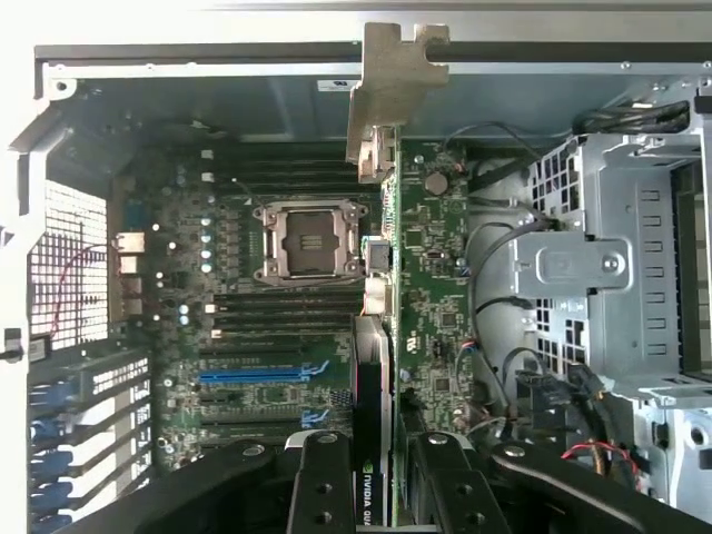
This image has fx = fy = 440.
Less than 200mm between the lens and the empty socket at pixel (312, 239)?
No

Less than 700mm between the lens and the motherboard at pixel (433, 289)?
Yes

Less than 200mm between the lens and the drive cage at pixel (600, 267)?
No

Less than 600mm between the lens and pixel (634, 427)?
Yes

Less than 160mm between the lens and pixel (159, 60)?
No

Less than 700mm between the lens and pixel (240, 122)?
Yes

